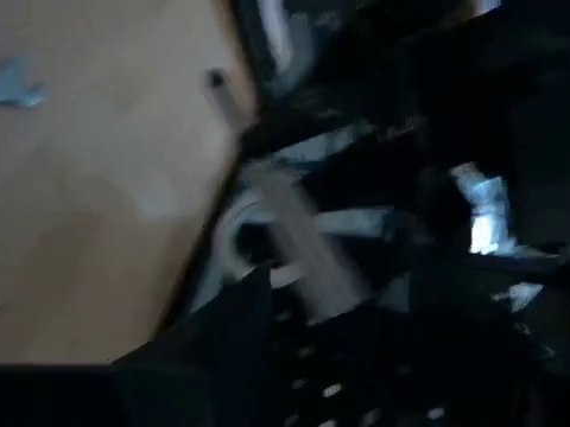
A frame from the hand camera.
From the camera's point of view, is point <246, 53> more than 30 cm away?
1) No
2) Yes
2)
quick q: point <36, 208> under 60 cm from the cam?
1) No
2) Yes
2)
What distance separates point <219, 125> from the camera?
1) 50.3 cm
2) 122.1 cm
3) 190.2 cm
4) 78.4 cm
1)
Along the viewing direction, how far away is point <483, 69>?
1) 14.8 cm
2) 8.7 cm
1)
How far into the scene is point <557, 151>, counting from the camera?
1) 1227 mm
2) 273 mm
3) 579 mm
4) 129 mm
4)
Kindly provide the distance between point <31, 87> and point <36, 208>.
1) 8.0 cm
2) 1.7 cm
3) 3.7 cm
1)
